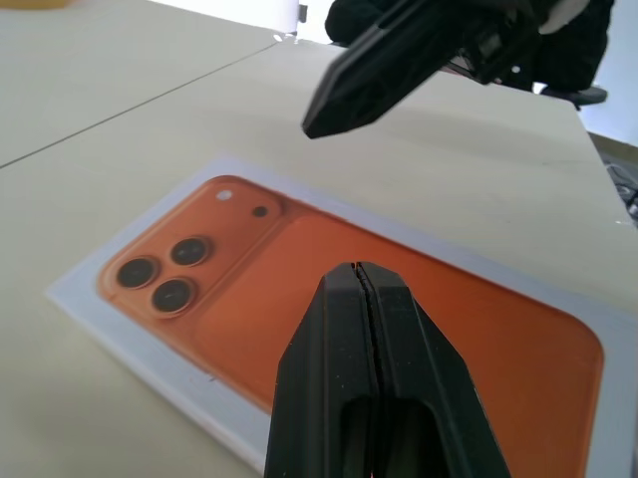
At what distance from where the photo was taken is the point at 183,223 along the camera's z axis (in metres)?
0.204

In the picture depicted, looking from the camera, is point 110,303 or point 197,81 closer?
point 110,303

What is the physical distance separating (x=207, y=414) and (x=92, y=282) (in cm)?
8.5

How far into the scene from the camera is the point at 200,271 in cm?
17.9

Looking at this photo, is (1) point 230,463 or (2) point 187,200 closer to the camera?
(1) point 230,463

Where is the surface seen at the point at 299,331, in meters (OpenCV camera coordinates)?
(-0.004, 0.017, 0.074)

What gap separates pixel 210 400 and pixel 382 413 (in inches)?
3.76

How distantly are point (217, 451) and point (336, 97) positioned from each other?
5.32 inches

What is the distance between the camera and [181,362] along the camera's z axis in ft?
0.477

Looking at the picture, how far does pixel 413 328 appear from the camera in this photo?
0.221 ft

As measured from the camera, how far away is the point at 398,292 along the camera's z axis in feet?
0.246

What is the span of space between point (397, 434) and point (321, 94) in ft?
0.456

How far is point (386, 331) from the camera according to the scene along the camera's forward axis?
0.066 metres

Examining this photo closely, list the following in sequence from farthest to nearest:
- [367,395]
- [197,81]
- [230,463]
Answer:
[197,81] > [230,463] > [367,395]

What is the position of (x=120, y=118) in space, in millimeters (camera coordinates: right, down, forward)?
(-156, -97, 306)

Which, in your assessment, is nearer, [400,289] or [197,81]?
[400,289]

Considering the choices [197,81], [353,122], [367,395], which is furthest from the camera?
[197,81]

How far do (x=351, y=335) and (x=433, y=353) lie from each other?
14 mm

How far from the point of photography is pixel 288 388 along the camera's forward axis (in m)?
0.062

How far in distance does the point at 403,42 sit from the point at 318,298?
117 mm

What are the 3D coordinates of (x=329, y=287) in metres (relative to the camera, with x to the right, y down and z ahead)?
(0.002, 0.009, 0.077)

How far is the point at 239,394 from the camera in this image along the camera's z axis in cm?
13.7

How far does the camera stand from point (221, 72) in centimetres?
41.4
